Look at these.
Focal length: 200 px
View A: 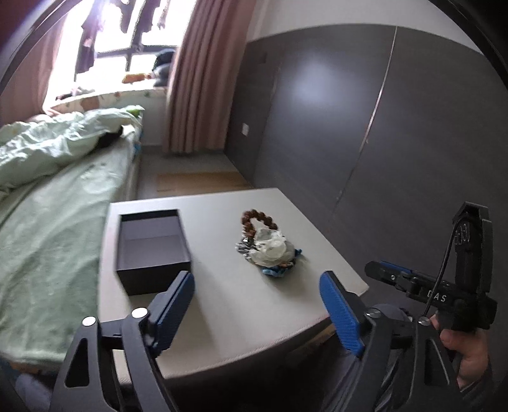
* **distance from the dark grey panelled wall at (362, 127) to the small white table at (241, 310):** 0.728 m.
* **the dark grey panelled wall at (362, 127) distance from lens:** 0.599 m.
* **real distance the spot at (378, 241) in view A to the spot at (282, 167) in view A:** 0.672 m.
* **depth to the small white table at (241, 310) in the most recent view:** 0.248 m.
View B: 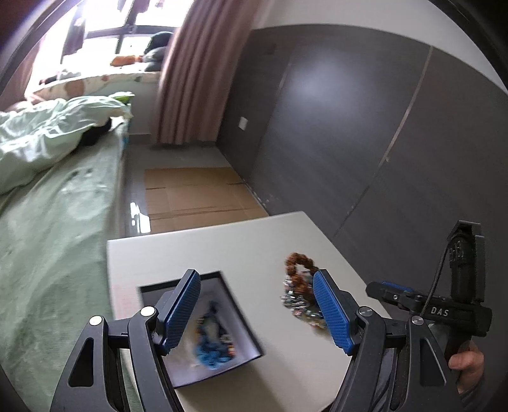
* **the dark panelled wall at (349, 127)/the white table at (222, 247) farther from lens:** The dark panelled wall.
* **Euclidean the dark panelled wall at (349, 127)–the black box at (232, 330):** 0.801 m.
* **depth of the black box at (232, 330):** 0.203 m.
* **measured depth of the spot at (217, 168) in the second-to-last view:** 1.595 m.
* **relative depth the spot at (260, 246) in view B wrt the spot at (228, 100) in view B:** -1.086 m.
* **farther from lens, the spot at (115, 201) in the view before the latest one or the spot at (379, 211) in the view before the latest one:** The spot at (379, 211) in the view before the latest one.
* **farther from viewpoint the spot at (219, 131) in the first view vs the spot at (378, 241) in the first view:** The spot at (219, 131) in the first view.
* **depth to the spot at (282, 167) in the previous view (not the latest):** 1.085 m.
